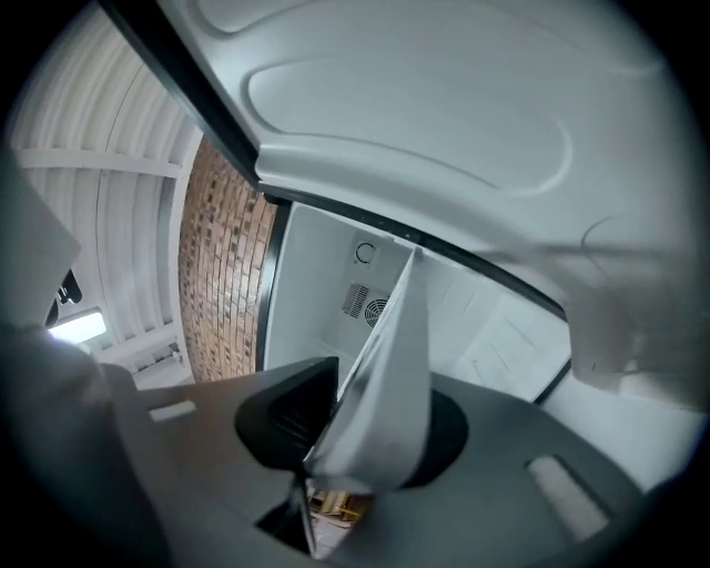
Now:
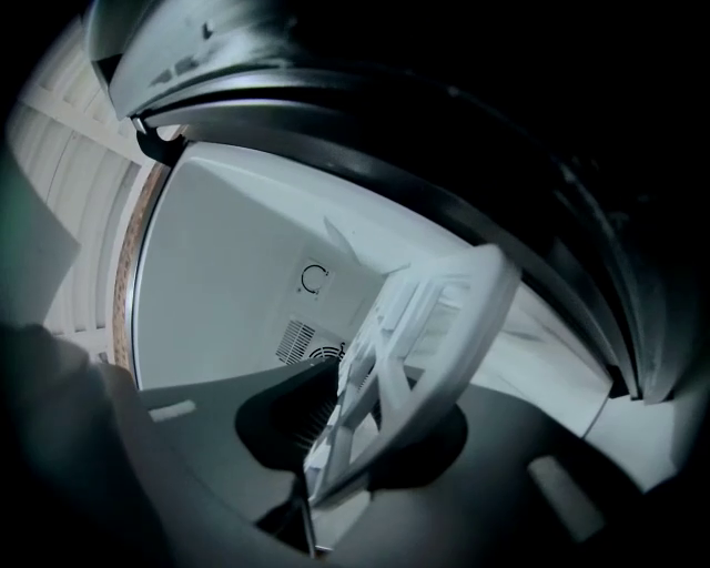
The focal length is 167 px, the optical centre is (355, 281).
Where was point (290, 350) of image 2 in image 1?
[352, 304]
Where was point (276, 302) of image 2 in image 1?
[340, 272]
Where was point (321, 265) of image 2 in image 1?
[369, 243]
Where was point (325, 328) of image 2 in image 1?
[376, 287]
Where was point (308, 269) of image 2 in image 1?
[361, 246]
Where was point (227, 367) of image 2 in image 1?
[305, 325]
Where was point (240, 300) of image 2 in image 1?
[311, 274]
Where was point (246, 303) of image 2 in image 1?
[317, 276]
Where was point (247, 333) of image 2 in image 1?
[320, 297]
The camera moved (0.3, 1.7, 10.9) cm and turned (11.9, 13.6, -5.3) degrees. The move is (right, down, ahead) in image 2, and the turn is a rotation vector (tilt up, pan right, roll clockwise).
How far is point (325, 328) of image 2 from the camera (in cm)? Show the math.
Same point in image 1: (376, 287)
Lens distortion: small
Without the rotation = (376, 287) rotated by (-11.9, -13.6, 5.3) degrees = (334, 323)
Parallax in x = 334 - 325 = 9 px, too small to triangulate
Depth by eye: about 27.0 cm
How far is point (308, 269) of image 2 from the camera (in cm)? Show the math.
Same point in image 1: (361, 246)
Lens distortion: small
Without the rotation = (361, 246) rotated by (-11.9, -13.6, 5.3) degrees = (323, 280)
Parallax in x = 323 - 308 = 15 px
Pixels from centre = 323 - 355 = -32 px
Depth = (focal length * move right - pixels from centre * move ahead) / parallax = (167 * 0.3 - (-32) * 10.9) / 15 = (50.1 - (-348.8)) / 15 = 398.9 / 15 = 26.6 cm
